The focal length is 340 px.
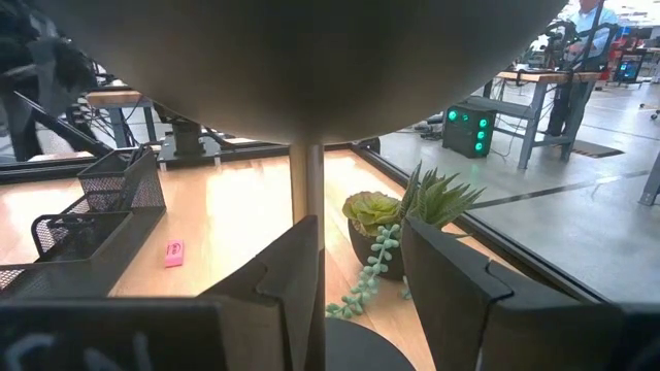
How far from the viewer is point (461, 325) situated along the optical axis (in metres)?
0.070

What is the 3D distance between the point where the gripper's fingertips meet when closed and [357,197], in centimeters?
29.2

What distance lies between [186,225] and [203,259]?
10.2 centimetres

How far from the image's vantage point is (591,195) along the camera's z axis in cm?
238.4

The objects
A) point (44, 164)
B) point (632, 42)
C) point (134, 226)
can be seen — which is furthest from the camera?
point (632, 42)

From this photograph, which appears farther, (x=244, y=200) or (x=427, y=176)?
(x=244, y=200)

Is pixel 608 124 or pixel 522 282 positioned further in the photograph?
pixel 608 124

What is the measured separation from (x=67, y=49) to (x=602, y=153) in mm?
3950

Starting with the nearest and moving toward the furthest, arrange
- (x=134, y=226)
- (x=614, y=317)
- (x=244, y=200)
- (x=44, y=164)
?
(x=614, y=317)
(x=134, y=226)
(x=244, y=200)
(x=44, y=164)

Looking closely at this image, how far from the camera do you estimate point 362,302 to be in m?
0.338

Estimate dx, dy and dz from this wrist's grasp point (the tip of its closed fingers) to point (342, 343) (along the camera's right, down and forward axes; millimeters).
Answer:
(-2, 106, 155)

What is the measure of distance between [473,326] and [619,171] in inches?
143.11

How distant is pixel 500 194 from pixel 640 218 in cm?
80.1

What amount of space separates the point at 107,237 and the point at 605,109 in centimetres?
570.4

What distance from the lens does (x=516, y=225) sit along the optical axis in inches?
79.11

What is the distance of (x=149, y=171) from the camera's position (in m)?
0.501

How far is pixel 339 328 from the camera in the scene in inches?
10.98

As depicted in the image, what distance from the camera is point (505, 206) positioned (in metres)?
2.223

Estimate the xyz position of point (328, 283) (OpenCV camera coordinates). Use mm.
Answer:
(-4, 108, 371)

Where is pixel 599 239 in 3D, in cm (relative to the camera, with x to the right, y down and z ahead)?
(149.8, 29.9, 185.7)

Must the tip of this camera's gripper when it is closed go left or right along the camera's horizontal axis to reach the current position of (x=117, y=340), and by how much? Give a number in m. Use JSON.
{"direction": "left", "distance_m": 0.033}

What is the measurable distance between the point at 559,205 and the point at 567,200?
0.125m

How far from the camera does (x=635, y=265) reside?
1.648 metres

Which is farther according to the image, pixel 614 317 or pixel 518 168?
pixel 518 168

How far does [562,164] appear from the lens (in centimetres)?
294.7

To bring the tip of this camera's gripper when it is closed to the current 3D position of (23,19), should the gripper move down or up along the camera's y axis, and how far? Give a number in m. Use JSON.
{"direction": "up", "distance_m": 0.186}

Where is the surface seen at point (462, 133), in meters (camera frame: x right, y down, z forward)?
(1.253, -0.507, 3.215)
